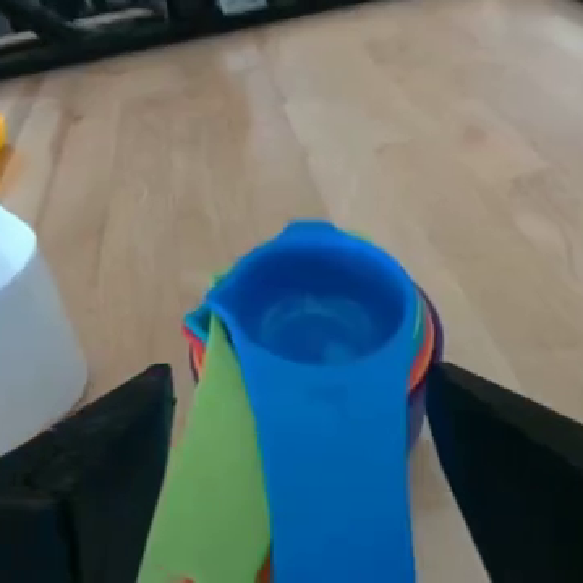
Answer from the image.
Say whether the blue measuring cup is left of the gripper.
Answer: No
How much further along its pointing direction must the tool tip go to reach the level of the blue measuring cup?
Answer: 3.3 in
